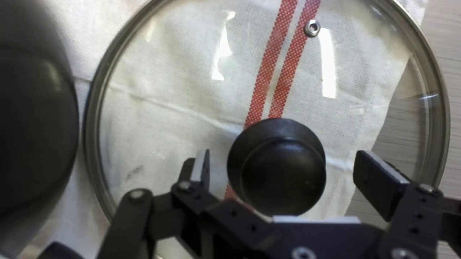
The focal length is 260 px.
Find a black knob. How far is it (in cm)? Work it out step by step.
Location: (282, 172)
Opposite edges: (227, 168), (325, 165)
Size in pixels = √((325 − 227)² + (168 − 165)²) = 98 px
Real size ≈ 5.6 cm
Distance from the camera = focal length × real size ÷ size in pixels = 260 × 5.6 ÷ 98 = 14.9 cm
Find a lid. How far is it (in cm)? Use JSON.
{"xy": [223, 100], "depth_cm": 18.9}
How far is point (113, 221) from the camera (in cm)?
9.4
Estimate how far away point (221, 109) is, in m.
0.191
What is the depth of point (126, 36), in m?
0.176
